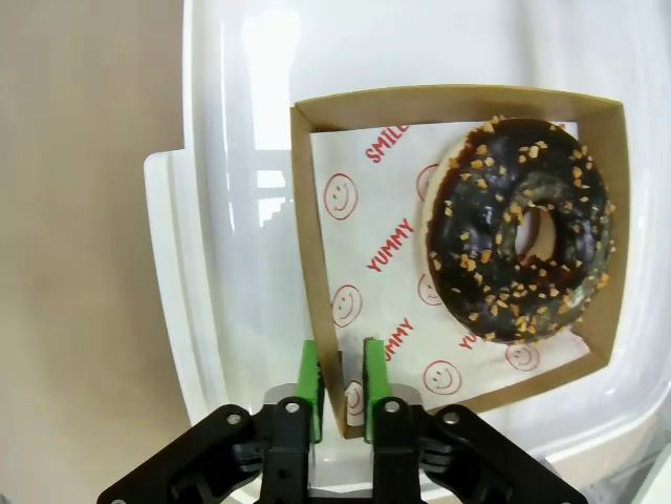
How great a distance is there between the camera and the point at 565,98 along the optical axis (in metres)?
0.118

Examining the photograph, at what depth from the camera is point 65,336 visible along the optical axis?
0.158 metres

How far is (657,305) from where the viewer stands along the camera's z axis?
18.7 cm

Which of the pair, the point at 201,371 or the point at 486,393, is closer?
the point at 201,371

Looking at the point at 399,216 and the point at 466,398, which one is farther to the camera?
the point at 466,398

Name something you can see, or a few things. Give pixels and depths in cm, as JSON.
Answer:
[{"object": "brown paper tray", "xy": [302, 210], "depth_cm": 13.2}]

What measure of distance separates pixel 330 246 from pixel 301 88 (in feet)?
0.208

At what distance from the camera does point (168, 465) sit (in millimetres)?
78

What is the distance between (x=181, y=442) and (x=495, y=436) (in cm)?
8.3

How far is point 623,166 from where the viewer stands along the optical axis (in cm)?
12.6

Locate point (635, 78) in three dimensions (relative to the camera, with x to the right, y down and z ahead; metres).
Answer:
(0.170, -0.103, 0.148)

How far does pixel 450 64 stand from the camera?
0.458ft

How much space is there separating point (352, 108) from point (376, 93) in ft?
0.038

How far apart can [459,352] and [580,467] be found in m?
0.189

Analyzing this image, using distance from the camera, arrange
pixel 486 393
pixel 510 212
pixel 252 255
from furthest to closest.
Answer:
1. pixel 486 393
2. pixel 252 255
3. pixel 510 212

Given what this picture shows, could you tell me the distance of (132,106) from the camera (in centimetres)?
13.6

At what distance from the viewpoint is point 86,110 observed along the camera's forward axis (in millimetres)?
133

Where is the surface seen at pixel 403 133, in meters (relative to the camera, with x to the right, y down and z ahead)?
(0.026, -0.050, 0.143)
